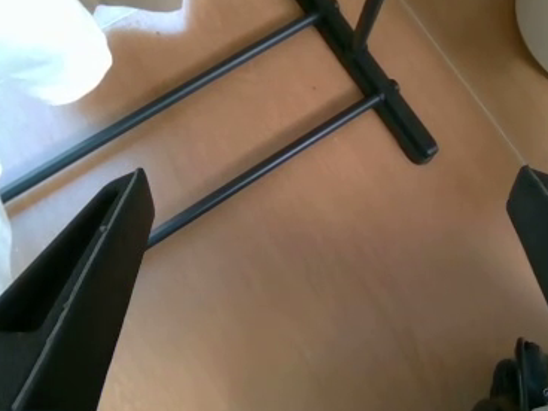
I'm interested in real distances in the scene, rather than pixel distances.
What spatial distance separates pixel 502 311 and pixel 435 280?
0.353ft

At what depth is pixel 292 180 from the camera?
73.1cm

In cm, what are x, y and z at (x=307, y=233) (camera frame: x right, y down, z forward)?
(4.9, 4.0, 71.7)

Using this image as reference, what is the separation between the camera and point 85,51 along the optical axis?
0.386 m

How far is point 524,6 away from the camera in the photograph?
0.742 m

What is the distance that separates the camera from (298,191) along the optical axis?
72.8 centimetres

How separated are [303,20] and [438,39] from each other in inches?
8.79

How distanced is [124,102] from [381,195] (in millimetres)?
415

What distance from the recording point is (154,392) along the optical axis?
672mm

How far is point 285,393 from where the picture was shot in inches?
26.47

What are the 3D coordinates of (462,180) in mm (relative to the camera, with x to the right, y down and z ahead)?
(288, -38, 734)

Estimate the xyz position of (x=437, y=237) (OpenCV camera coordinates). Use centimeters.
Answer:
(24.2, 4.7, 71.7)

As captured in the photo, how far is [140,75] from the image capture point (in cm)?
76.4

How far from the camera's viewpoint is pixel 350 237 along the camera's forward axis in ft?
2.350

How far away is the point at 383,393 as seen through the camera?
2.212ft

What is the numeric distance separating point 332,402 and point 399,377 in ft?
0.330

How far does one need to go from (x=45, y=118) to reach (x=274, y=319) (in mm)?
453

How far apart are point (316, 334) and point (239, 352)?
0.363 ft
